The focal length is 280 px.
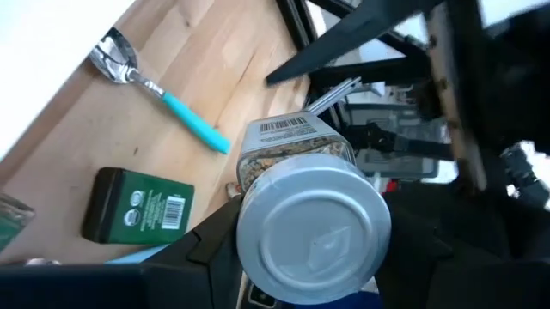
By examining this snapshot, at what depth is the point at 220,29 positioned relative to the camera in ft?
1.155

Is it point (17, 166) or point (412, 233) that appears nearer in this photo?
point (412, 233)

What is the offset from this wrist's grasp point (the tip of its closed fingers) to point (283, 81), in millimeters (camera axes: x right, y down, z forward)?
(-8, -53, 17)

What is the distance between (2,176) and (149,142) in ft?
0.356

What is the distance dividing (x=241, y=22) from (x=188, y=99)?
0.516 ft

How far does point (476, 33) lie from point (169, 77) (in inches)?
10.27

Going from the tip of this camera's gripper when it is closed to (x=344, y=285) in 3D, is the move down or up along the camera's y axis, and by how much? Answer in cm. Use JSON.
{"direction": "down", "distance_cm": 1.9}

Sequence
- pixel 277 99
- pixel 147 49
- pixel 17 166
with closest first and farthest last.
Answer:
1. pixel 17 166
2. pixel 147 49
3. pixel 277 99

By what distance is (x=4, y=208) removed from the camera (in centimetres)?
14.5

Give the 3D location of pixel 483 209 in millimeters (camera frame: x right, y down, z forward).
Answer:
(97, 25, 130)

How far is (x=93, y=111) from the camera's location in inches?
8.71

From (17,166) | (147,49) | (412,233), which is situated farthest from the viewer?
(147,49)

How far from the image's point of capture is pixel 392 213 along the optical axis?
8.6cm

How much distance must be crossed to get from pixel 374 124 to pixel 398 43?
0.297 metres

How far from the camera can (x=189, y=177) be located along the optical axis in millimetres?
312

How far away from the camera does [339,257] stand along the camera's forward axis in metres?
0.080

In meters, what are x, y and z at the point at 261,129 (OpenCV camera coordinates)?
(-0.007, -0.013, 0.126)

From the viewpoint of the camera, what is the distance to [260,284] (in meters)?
0.081

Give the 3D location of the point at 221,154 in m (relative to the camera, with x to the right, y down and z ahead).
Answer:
(-0.072, -0.003, 0.359)

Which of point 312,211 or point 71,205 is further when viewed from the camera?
point 71,205

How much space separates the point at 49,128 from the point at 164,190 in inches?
3.74

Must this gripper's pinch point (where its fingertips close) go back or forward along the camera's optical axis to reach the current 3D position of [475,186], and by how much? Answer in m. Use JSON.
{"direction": "forward", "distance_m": 0.025}

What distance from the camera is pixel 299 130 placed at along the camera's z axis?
0.118 m

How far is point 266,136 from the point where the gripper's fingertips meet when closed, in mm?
31

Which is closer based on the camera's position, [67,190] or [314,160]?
[314,160]

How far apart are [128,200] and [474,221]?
0.226 m

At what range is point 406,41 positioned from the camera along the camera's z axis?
479mm
